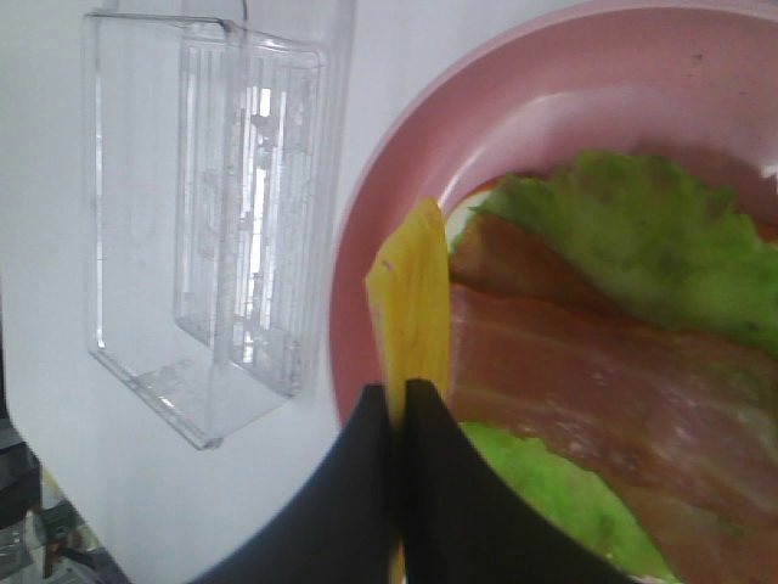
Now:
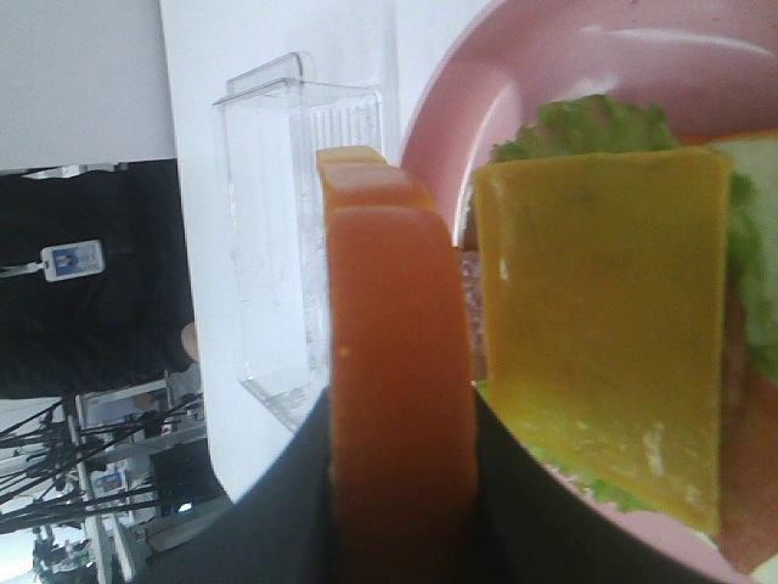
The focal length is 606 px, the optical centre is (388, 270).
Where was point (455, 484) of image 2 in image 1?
on the gripper
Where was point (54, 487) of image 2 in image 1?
out of view
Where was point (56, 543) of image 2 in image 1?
out of view
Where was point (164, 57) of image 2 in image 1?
out of view
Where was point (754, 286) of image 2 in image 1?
out of view
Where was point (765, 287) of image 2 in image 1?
out of view
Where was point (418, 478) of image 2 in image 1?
moved
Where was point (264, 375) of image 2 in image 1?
[122, 346]
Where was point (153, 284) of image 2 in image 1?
out of view
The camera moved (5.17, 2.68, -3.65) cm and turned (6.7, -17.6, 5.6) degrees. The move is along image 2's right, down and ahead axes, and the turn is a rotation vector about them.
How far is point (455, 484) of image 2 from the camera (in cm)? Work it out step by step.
Same point in image 1: it moves with the camera, so can't triangulate
Depth by eye ≈ 7.7 cm
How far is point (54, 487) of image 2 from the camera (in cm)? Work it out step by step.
Same point in image 1: out of view, so can't triangulate
Depth by eye ≈ 362.7 cm
